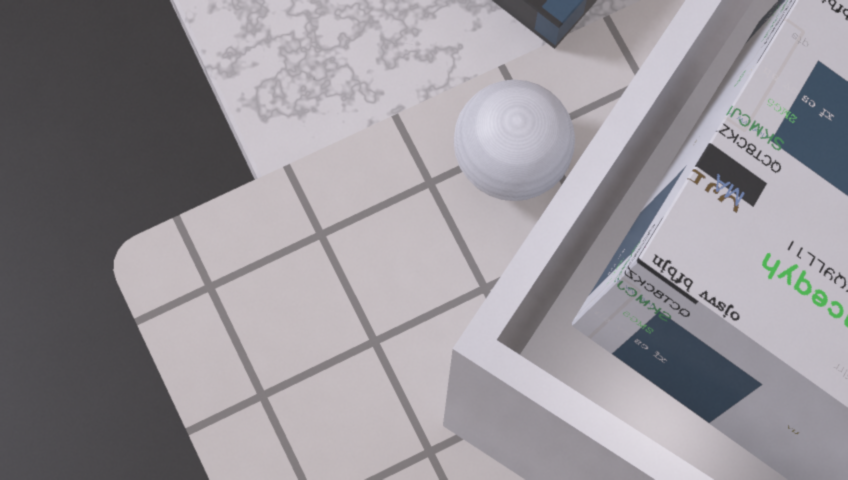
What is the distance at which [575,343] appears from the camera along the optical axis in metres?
0.876

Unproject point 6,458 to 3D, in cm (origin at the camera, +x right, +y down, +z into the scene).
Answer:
(-38.6, 20.2, 172.8)

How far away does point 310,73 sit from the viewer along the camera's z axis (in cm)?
91.5

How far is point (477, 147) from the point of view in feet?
2.801

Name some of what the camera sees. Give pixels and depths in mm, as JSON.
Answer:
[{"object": "ball", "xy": [514, 140], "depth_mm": 847}]

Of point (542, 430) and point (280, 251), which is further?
point (280, 251)

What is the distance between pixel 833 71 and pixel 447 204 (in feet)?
0.783

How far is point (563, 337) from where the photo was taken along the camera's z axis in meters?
0.877

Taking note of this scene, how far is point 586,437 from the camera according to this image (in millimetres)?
699

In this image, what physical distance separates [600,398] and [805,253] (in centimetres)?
21.4

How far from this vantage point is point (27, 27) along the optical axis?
184.2cm

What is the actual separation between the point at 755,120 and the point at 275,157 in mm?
287

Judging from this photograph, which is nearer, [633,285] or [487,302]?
[633,285]

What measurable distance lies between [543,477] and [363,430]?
0.091m

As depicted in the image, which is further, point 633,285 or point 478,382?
point 478,382

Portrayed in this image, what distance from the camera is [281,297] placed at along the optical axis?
88.3 cm

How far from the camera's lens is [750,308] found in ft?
2.156

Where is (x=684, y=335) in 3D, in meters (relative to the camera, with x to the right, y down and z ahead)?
(0.094, 0.034, 0.672)
